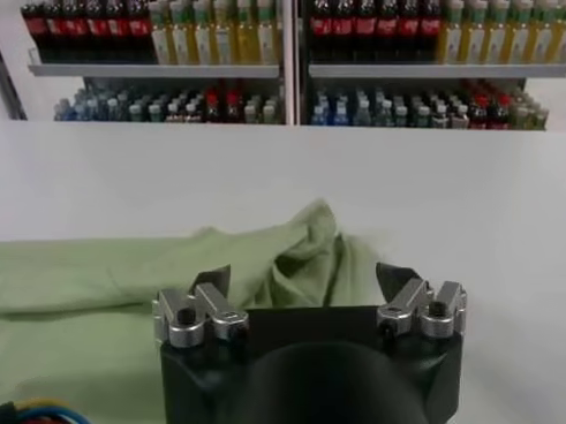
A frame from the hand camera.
How far does the shirt at (303, 259) lie from the point of view of this shot?
=> Roughly 303 mm.
What's the depth of the surface at (530, 184) in this frame?
=> Roughly 413 mm.
In this picture, how far from the camera is the surface at (104, 210)?
=> Roughly 400 mm.
What is the Euclidean distance between the surface at (513, 301) and the shirt at (303, 259)?
=> Roughly 161 mm.
From where the camera stands, is the surface at (513, 301) or the surface at (415, 189) closer?
=> The surface at (513, 301).
I'd like to know which is nearer the camera: the surface at (439, 80) or the surface at (529, 333).
=> The surface at (529, 333).
Is the surface at (42, 232) nearer than 700 mm to the camera or not? (Y/N)
=> Y.
